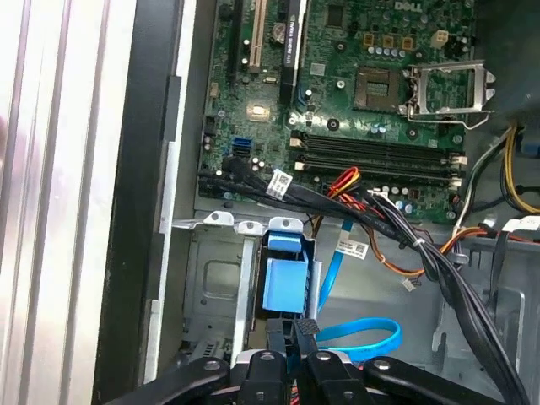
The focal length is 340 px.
<question>Which is nearer to us in this shot, point (49, 51) or point (533, 327)?
a: point (49, 51)
b: point (533, 327)</question>
<answer>b</answer>
<question>What is the depth value of point (42, 182)?
a: 16 cm
b: 70 cm
c: 7 cm
d: 33 cm</question>
<answer>d</answer>
<question>How far off is point (419, 278) from whoever took this picture?
a: 33 cm
b: 58 cm
c: 102 cm</question>
<answer>a</answer>
<question>From the camera, how far is point (29, 373)?
a: 33 cm
b: 69 cm</question>
<answer>a</answer>
